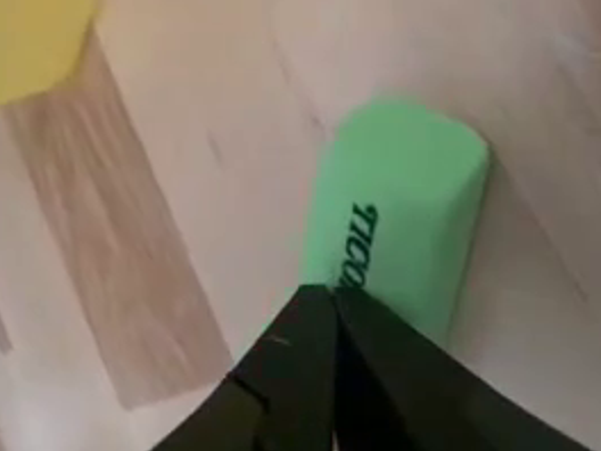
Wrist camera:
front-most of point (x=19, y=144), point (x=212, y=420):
point (x=212, y=420)
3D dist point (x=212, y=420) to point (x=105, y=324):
4.3 inches
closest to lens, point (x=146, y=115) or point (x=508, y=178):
point (x=508, y=178)
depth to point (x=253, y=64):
4.7 inches
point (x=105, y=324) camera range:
6.7 inches
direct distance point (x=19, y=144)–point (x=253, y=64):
3.2 inches
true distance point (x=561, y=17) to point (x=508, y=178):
0.8 inches
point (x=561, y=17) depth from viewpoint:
3.4 inches
